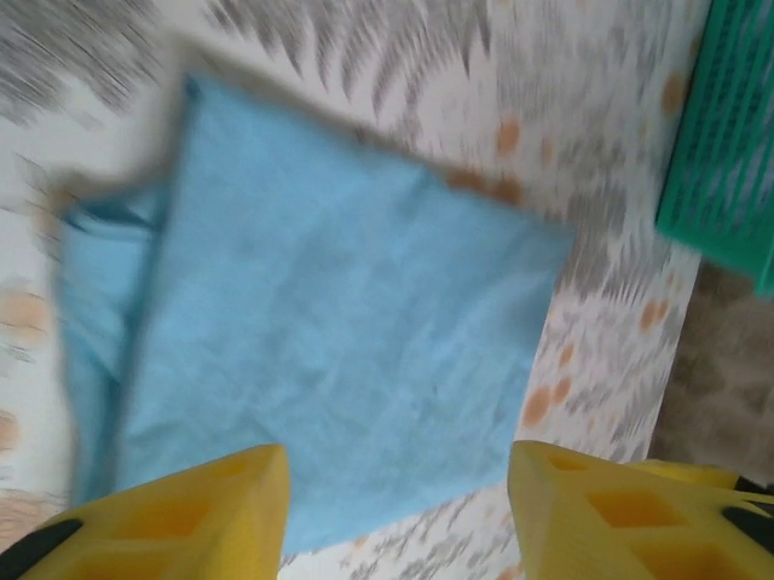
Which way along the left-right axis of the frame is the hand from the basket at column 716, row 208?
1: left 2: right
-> 1
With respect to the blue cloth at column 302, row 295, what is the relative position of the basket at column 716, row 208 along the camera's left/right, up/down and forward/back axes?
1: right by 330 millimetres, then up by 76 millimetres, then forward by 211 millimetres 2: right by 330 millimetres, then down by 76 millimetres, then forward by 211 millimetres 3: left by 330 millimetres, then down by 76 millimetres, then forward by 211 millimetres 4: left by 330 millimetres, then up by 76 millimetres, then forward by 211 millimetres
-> 1
